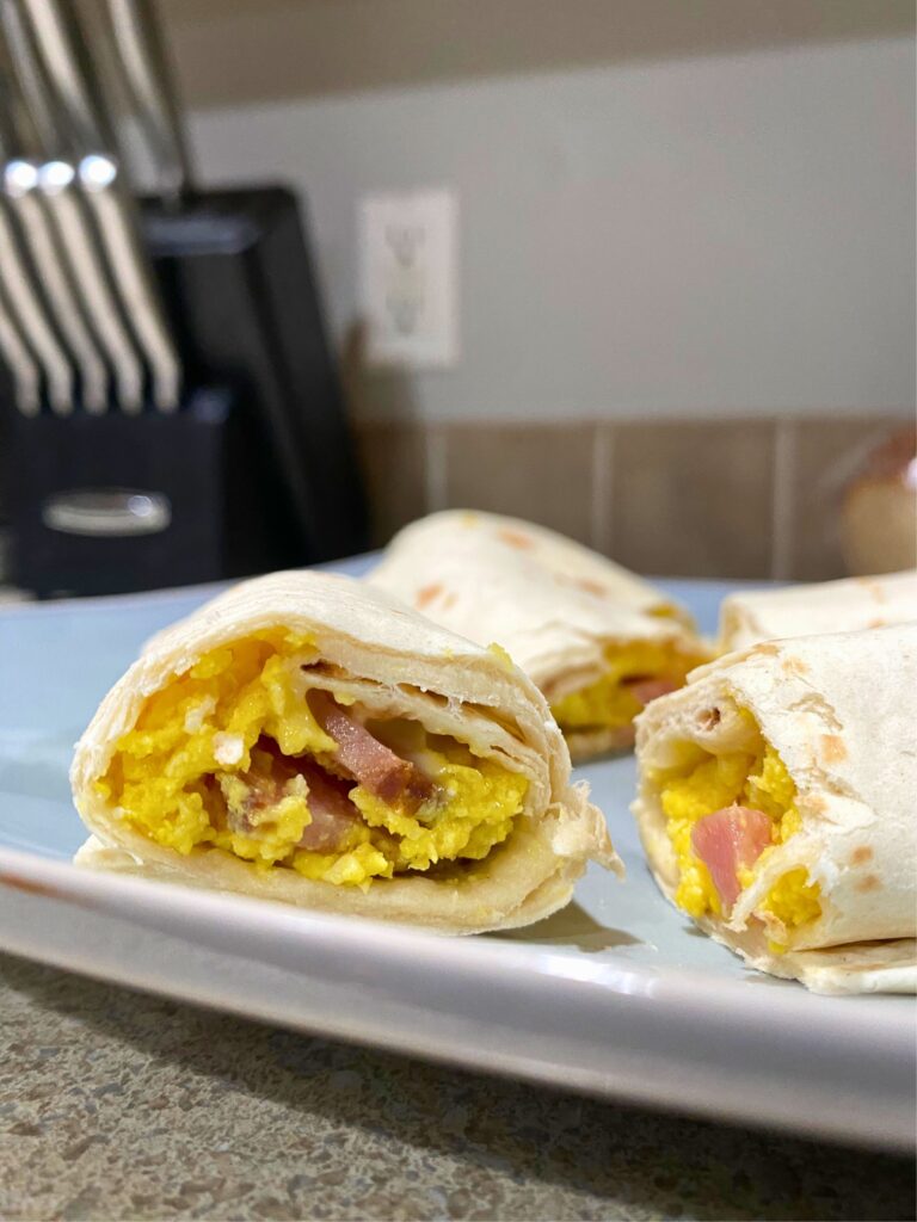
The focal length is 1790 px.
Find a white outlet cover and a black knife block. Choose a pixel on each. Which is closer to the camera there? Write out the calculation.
White outlet cover: pixel (410, 277), depth ≈ 117.5 cm
Black knife block: pixel (265, 345), depth ≈ 100.3 cm
Compare the depths: 100.3 < 117.5
Answer: black knife block
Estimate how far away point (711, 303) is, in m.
1.099
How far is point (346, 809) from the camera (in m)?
0.544
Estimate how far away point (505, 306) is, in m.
1.160
